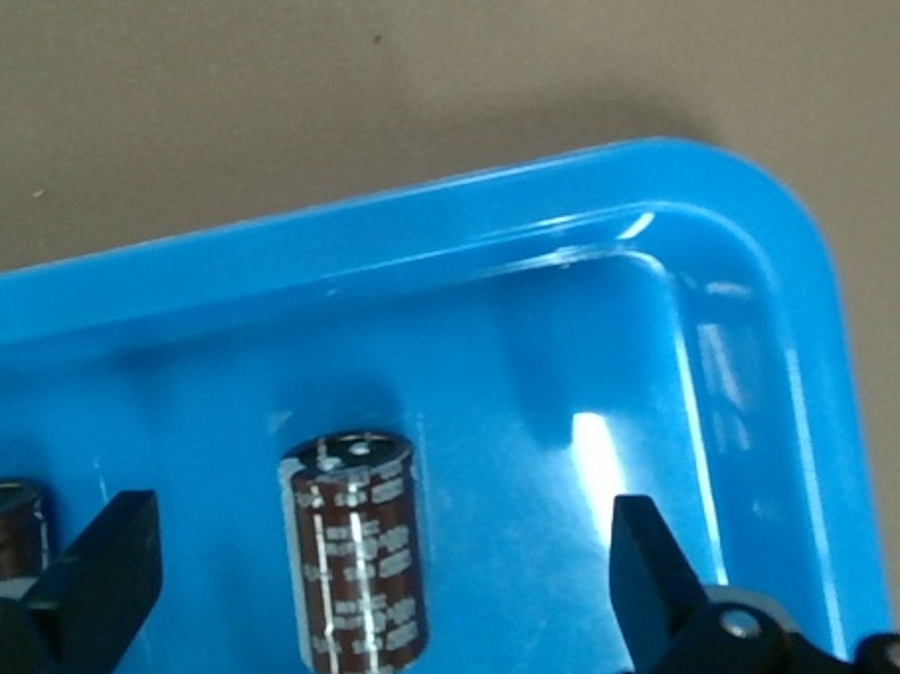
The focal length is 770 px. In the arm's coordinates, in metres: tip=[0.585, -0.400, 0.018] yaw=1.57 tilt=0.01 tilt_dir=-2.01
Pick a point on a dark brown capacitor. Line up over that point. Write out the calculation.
Dark brown capacitor: at (345, 483)
Spot straight below the gripper: (385, 535)
Gap right in the picture ~ -0.007 m
Gap up in the picture ~ 0.014 m
Picture right, in the arm's axes = (cos(yaw), sin(yaw)) = (cos(1.57), sin(1.57)) = (0.001, 1.000)
Picture up, in the arm's axes = (-sin(yaw), cos(yaw)) = (-1.000, 0.001)
Move = gap right * picture right + gap up * picture up = -0.007 * (0.001, 1.000) + 0.014 * (-1.000, 0.001) = (-0.014, -0.007) m
Goal = tip + move = (0.585, -0.400) + (-0.014, -0.007) = (0.571, -0.407) m
Length of the move = sqrt((-0.014)**2 + (-0.007)**2) = 0.016 m
Lined up already (within 0.02 m)? 0.016 < 0.02, so yes
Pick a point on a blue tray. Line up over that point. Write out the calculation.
Blue tray: at (582, 327)
Spot straight below the gripper: (385, 535)
Gap right in the picture ~ 0.046 m
Gap up in the picture ~ 0.040 m
Picture right, in the arm's axes = (cos(yaw), sin(yaw)) = (cos(1.57), sin(1.57)) = (0.001, 1.000)
Picture up, in the arm's axes = (-sin(yaw), cos(yaw)) = (-1.000, 0.001)
Move = gap right * picture right + gap up * picture up = 0.046 * (0.001, 1.000) + 0.040 * (-1.000, 0.001) = (-0.040, 0.046) m
Goal = tip + move = (0.585, -0.400) + (-0.040, 0.046) = (0.545, -0.354) m
Length of the move = sqrt((-0.040)**2 + 0.046**2) = 0.061 m
Lined up already (within 0.02 m)? 0.061 >= 0.02, so no
